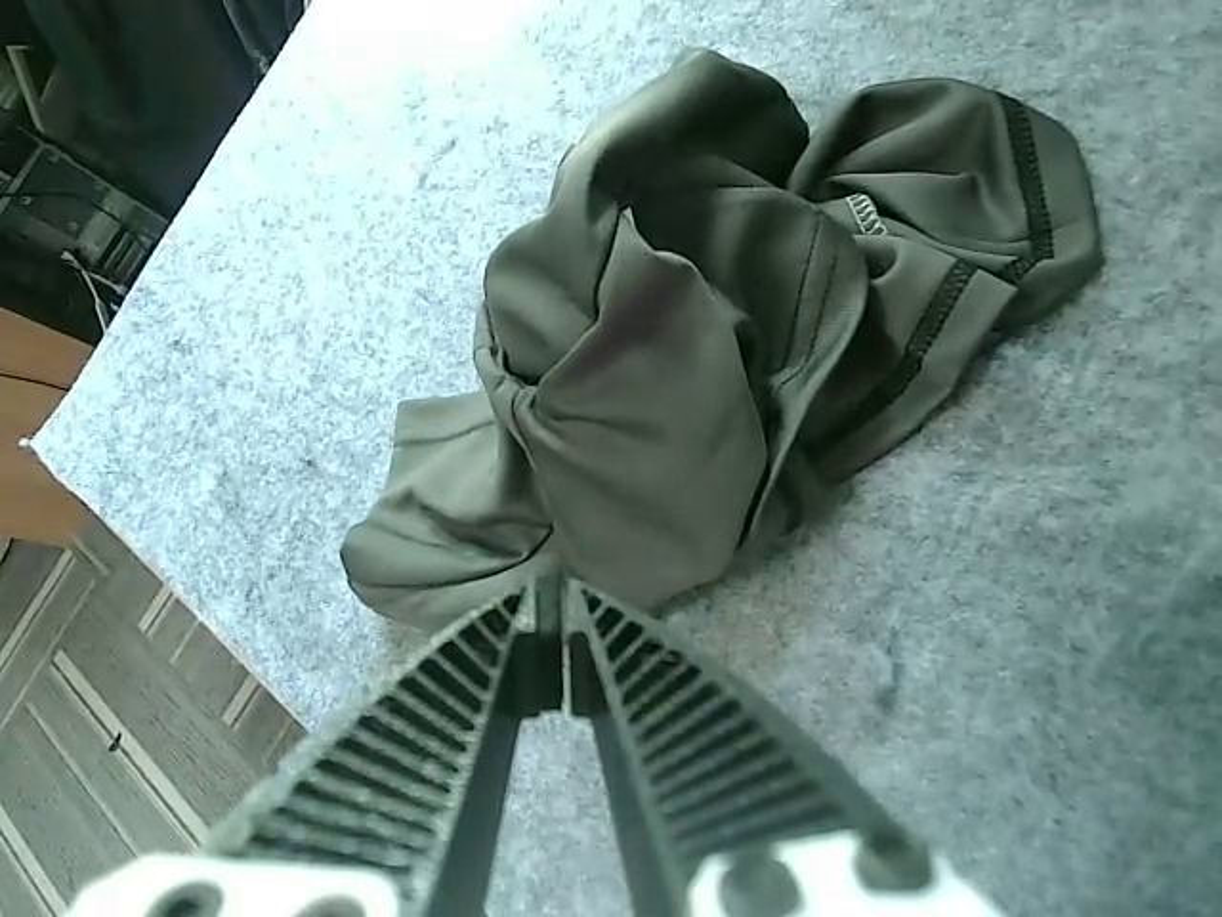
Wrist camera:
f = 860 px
What size is the olive shirt along its longest edge, in inches? Answer in JSON.
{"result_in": 10.0}
please estimate depth for the olive shirt
[inches] Answer in JSON.
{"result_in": 9.5}
